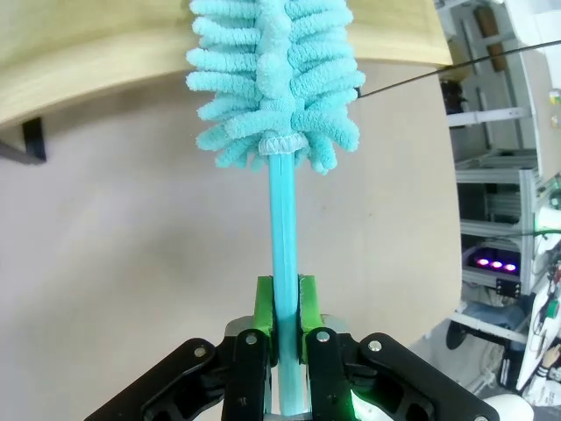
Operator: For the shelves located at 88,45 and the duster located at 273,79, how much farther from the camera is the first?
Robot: 3.2 centimetres.
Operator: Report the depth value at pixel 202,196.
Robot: 33.2 centimetres.
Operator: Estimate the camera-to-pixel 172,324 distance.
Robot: 32.7 centimetres.
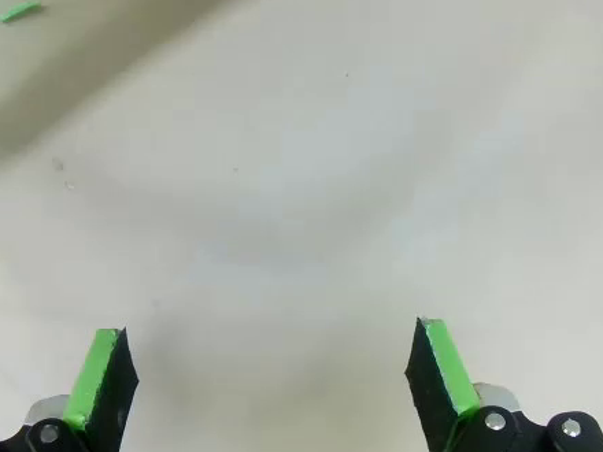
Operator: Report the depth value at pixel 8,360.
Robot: 24.0 centimetres.
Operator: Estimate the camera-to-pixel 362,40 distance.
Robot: 23.8 centimetres.
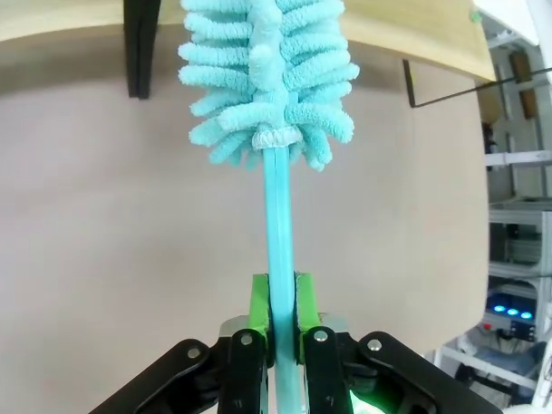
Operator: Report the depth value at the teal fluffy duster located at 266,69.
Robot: 10.2 centimetres.
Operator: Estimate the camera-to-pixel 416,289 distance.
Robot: 49.0 centimetres.
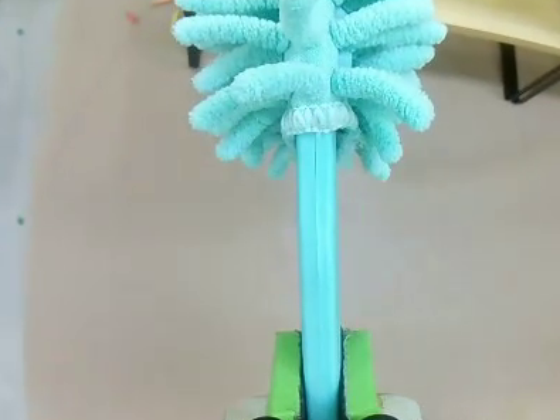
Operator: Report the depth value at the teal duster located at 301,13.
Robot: 11.6 centimetres.
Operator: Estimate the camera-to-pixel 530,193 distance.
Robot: 60.9 centimetres.
